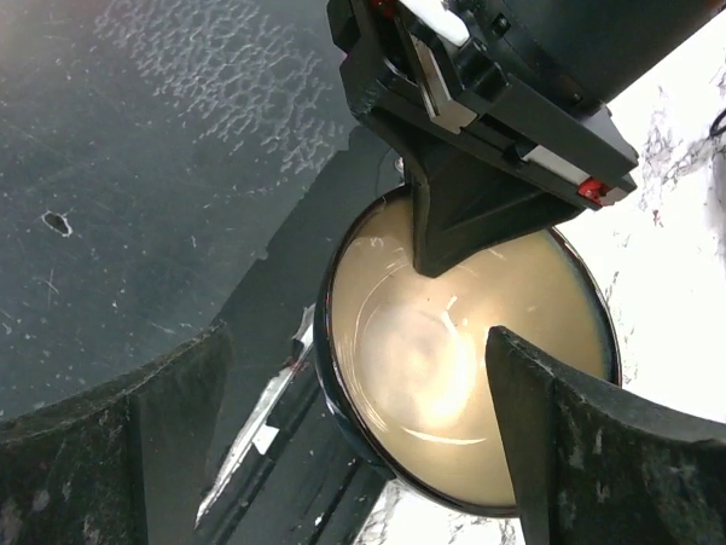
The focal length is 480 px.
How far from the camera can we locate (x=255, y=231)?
328mm

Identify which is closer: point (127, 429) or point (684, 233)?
point (127, 429)

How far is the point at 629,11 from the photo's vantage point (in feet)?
0.343

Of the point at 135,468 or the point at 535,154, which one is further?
the point at 535,154

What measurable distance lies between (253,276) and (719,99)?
15.27 inches

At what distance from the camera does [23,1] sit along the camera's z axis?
405 mm

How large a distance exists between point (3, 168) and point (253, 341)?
0.758 feet

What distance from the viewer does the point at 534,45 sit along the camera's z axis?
114mm

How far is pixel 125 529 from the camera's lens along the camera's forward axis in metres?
0.084

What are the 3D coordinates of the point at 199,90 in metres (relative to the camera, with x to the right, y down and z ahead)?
(-0.127, -0.143, 0.372)

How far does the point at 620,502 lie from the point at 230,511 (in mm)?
255

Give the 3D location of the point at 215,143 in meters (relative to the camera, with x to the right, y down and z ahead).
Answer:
(-0.109, -0.096, 0.354)

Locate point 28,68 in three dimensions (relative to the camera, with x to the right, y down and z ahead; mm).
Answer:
(-266, -163, 381)

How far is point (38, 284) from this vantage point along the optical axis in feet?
1.034

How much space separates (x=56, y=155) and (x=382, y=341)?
0.301 metres

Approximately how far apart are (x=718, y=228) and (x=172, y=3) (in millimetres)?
468

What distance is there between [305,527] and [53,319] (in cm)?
20.6

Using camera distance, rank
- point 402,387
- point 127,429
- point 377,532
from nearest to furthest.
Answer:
point 127,429 → point 402,387 → point 377,532

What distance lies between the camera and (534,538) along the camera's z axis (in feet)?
0.322

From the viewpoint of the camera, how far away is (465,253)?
0.664 feet

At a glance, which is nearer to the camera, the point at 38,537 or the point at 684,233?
the point at 38,537

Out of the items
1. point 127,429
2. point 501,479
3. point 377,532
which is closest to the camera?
point 127,429

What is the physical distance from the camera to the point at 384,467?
15.5 centimetres
